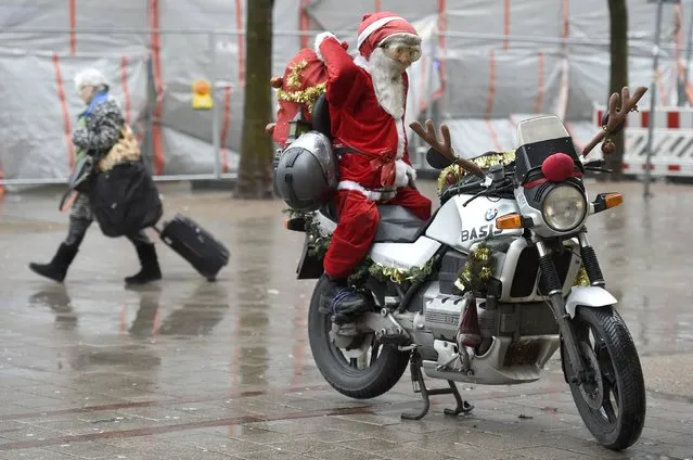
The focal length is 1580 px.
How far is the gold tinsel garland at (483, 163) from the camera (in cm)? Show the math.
Edge pixels: (437, 187), (515, 151)
Physical span ≈ 38.7 cm
Apparent span = √((515 − 437)² + (187 − 151)²) = 86 px
Distance = focal length × physical span / apparent span = 1580 × 38.7 / 86 = 711.0 cm
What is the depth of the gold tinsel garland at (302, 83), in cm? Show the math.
Edge pixels: (304, 53), (305, 112)
Physical span ≈ 28.5 cm
Apparent span = √((305 − 304)² + (112 − 53)²) = 59 px
Distance = focal length × physical span / apparent span = 1580 × 28.5 / 59 = 763.2 cm
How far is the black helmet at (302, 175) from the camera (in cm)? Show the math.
Edge pixels: (308, 131), (308, 211)
Physical span ≈ 37.7 cm
Apparent span = 211 − 131 = 80 px
Distance = focal length × physical span / apparent span = 1580 × 37.7 / 80 = 744.6 cm
